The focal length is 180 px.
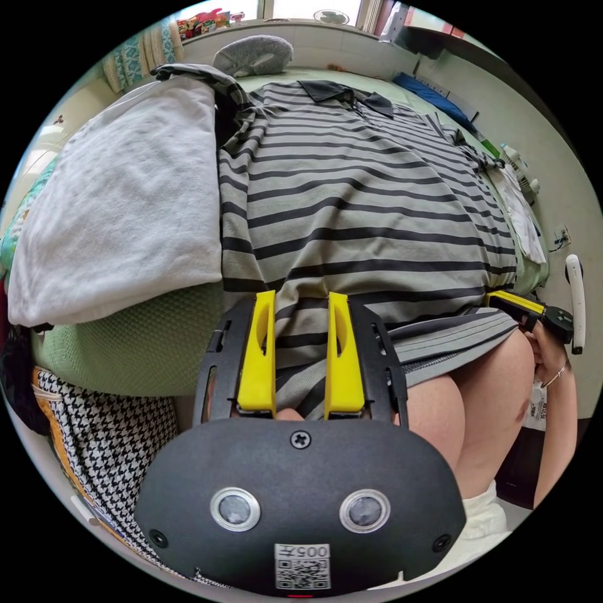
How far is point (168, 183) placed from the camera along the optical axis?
0.336 feet

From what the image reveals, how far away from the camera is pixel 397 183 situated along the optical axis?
21.8cm

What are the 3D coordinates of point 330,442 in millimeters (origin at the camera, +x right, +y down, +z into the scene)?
(9, 44, 46)

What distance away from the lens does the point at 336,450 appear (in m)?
0.044

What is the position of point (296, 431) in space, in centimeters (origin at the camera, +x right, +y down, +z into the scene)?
(-0.2, 4.1, 4.9)

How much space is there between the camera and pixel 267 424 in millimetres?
50

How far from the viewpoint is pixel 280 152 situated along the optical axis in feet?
0.701

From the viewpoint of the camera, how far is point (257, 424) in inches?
1.96

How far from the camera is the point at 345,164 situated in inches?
8.64

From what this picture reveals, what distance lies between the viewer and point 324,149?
22.2 centimetres

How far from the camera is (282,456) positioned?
42 mm
